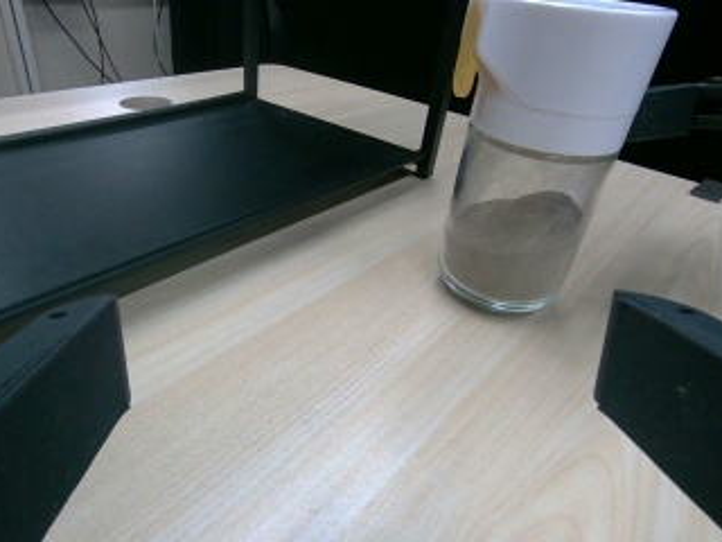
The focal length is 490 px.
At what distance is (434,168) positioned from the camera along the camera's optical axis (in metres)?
0.377

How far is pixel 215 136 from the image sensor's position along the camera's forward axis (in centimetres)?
34.9

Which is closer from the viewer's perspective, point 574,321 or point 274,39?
point 574,321

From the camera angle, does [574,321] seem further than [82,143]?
No

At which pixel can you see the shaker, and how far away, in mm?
(538,154), 180 mm

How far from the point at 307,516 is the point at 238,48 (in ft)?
4.623

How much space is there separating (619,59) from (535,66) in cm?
2.4

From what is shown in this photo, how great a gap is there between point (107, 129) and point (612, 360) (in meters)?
0.354

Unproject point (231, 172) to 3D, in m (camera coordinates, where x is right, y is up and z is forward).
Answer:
(-0.082, 0.062, 0.302)

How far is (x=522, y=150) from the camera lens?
0.181 m

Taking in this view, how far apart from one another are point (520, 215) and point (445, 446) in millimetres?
93

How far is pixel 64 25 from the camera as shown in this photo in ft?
4.504

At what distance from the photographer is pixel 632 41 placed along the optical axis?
0.156 m

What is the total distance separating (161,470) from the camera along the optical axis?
0.493ft

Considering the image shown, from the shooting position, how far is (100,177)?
27.7 centimetres

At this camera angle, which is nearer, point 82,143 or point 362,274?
point 362,274

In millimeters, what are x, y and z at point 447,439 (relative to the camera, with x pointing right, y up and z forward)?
(30, -60, 177)

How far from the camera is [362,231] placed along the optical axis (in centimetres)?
28.7
